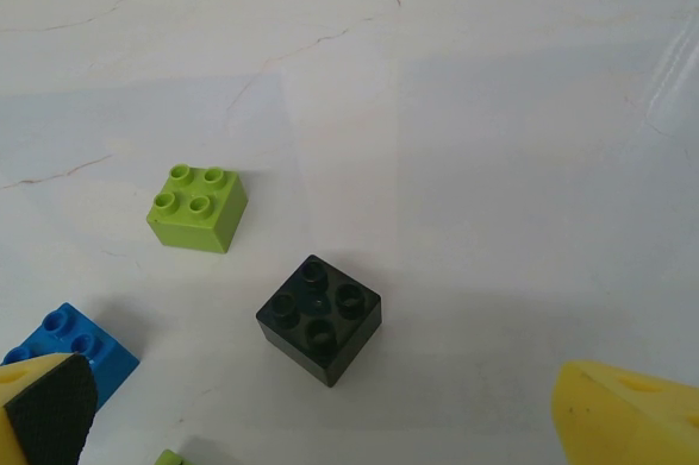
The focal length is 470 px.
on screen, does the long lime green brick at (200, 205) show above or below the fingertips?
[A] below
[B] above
[B]
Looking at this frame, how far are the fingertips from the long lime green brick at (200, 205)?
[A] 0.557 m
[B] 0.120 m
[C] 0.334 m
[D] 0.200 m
[B]
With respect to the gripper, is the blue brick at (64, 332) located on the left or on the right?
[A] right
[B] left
[B]
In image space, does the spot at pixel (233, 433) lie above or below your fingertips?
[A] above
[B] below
[B]
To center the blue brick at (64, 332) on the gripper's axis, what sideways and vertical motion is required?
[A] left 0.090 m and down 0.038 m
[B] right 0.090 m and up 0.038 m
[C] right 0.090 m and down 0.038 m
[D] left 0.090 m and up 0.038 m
[A]
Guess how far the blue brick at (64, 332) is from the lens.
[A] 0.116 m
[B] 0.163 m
[B]
